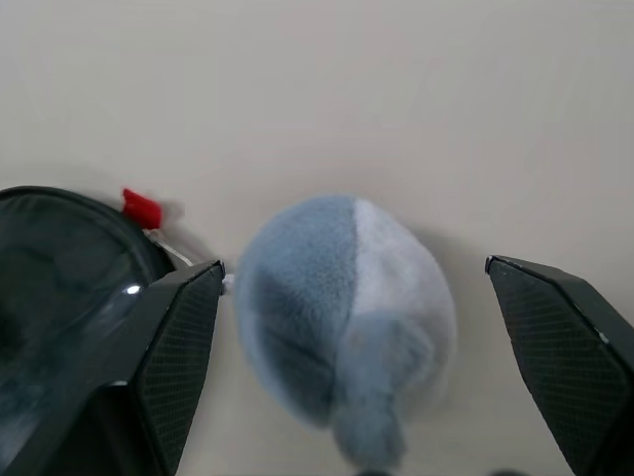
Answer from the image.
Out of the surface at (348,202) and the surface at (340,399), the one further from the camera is the surface at (348,202).
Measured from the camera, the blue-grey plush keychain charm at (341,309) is 9.7 cm away.
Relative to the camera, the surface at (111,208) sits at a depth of 17.4 cm.
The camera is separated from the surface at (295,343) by 9.7 cm.
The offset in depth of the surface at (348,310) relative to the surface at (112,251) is -6.8 cm.
